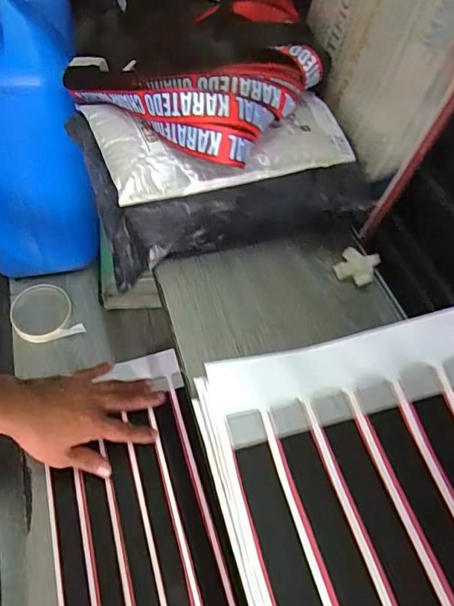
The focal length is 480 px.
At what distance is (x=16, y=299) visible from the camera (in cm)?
70.9

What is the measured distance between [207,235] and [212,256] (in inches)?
1.11

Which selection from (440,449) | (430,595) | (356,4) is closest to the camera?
(430,595)

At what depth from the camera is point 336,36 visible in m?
0.45

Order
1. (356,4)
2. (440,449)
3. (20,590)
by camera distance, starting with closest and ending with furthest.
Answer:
(440,449)
(356,4)
(20,590)

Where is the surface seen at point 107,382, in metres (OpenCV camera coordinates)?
(-0.151, 0.097, 0.606)

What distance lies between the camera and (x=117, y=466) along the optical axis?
1.947ft

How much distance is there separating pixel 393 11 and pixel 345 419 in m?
0.32

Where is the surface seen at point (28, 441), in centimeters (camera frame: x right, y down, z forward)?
(-21.2, 14.4, 51.4)

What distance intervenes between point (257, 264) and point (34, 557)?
16.84 inches

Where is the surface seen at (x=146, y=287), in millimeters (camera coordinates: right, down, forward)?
(-119, -25, 692)

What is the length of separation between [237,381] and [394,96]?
0.893 ft

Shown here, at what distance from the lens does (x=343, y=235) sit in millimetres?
475

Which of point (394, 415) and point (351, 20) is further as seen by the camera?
point (351, 20)

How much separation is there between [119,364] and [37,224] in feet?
0.76

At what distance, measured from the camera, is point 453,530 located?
1.166 feet

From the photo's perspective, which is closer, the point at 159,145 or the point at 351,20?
the point at 159,145

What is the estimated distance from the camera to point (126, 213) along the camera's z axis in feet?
1.20

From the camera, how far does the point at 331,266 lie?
0.47 meters

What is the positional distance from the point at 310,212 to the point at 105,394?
0.33m

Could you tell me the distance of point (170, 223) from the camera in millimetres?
391

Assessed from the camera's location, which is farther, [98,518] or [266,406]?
[98,518]

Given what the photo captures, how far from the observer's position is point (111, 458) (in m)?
0.59
